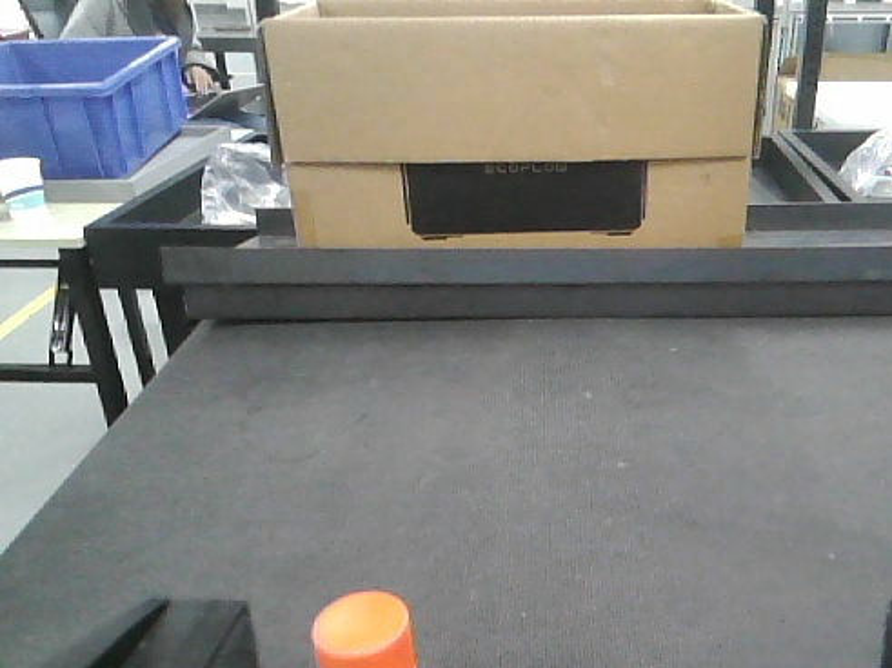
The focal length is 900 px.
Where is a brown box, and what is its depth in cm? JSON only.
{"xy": [446, 122], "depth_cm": 85.8}
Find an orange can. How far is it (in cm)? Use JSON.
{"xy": [360, 636], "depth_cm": 41.9}
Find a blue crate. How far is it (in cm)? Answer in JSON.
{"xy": [91, 108], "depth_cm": 138.9}
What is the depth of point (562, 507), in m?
0.644
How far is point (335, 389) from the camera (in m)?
0.806
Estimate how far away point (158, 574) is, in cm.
58.4
